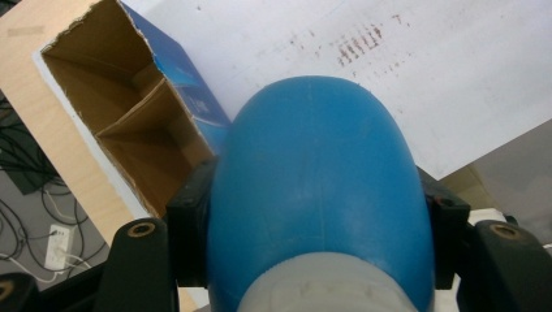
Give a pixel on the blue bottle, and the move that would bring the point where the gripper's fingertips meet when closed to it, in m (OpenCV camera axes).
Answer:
(319,195), offset (0.000, 0.003, -0.044)

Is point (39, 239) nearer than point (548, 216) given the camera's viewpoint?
No

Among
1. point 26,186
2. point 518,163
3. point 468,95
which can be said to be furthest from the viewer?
point 26,186

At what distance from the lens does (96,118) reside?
1.039ft

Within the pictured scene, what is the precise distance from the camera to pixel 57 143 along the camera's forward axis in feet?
1.637

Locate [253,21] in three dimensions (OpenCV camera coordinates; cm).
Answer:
(-3.3, -20.7, 43.1)

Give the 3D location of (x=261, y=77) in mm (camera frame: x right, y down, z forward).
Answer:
(-21, -124, 441)

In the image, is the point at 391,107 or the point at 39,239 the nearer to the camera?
the point at 391,107

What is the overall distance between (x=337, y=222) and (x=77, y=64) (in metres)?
0.399

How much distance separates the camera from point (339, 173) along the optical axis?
71 millimetres

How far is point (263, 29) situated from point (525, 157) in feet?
3.852

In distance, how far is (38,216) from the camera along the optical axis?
48.90 inches

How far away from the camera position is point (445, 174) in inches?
17.30

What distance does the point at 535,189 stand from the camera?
3.539 feet

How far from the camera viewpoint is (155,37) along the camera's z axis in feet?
1.080

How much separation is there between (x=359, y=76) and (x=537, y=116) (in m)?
0.271

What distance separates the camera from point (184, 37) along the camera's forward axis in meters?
0.442

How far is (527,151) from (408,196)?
53.14 inches
